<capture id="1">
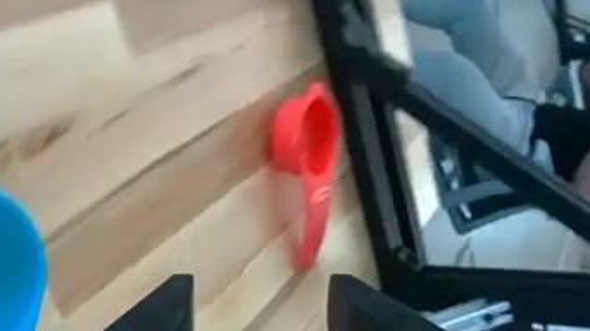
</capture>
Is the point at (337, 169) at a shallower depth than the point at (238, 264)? no
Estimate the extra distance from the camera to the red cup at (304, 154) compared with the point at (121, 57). 110 mm
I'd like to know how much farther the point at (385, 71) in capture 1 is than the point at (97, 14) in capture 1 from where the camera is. 187 mm
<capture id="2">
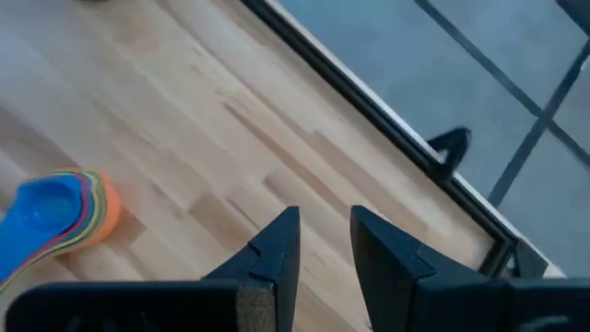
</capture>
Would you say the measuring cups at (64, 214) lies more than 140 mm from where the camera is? yes
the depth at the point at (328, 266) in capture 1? 473 mm
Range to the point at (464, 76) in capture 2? 1611 mm
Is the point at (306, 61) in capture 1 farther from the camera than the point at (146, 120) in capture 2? yes
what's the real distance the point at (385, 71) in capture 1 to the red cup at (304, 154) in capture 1 114 mm
